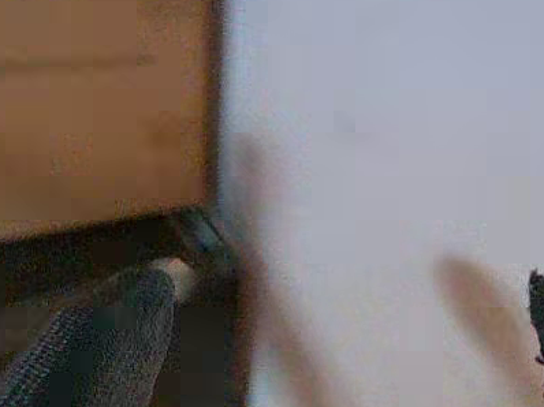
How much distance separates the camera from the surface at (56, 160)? Somewhere near 365 mm.
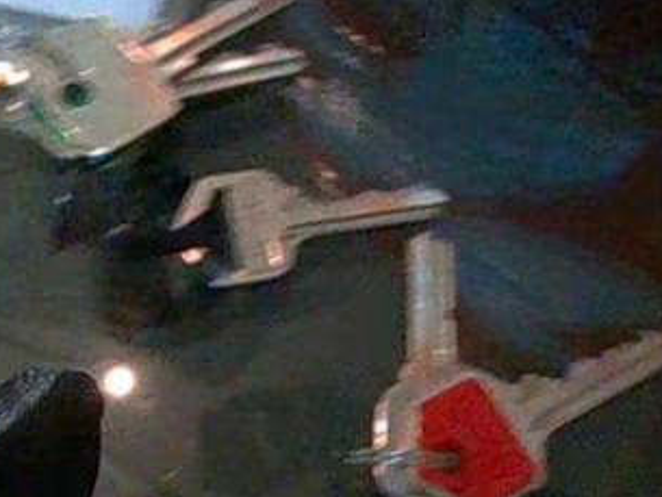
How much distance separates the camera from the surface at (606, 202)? Somewhere near 155 mm.
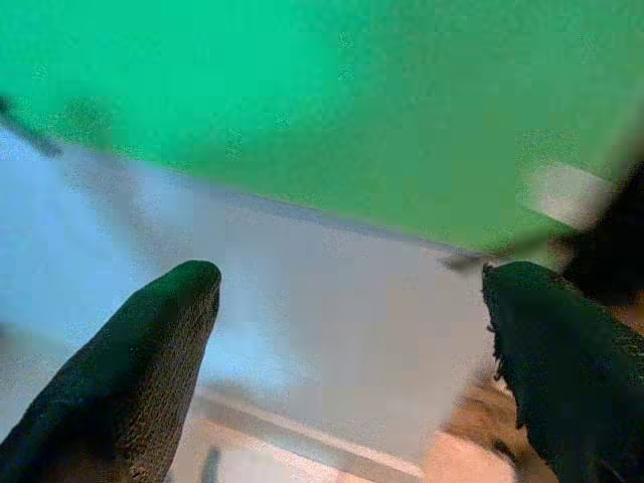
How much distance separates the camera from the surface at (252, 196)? Somewhere near 402 mm.
